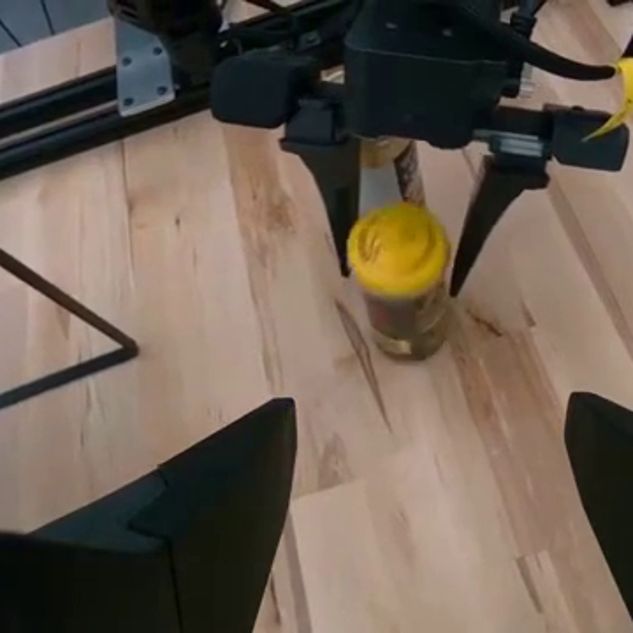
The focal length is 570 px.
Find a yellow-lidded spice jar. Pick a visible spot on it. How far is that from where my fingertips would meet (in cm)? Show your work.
Where the fingertips would meet: at (441, 422), depth: about 11.0 cm
Yellow-lidded spice jar: at (396, 240), depth: about 27.6 cm
Ahead = object depth - fingertip depth = 27.6 - 11.0 = 16.6 cm
Right of the fingertips: about -0.6 cm
Down from the fingertips: about -5.9 cm
Straight-line distance = sqrt(ahead^2 + right^2 + down^2) = sqrt(16.6^2 + (-0.6)^2 + (-5.9)^2) = 17.6 cm
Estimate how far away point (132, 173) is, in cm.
48.6
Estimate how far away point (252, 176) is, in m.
0.461
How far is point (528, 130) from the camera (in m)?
0.250
